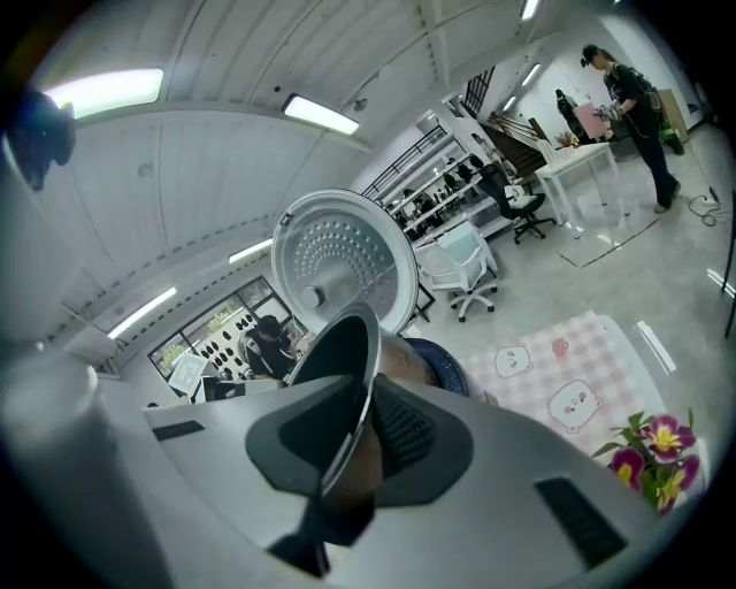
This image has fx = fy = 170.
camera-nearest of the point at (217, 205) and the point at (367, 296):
the point at (367, 296)
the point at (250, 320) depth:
3.86 m
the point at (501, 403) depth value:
0.25 m
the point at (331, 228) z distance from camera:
0.25 m
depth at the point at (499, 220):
2.36 m
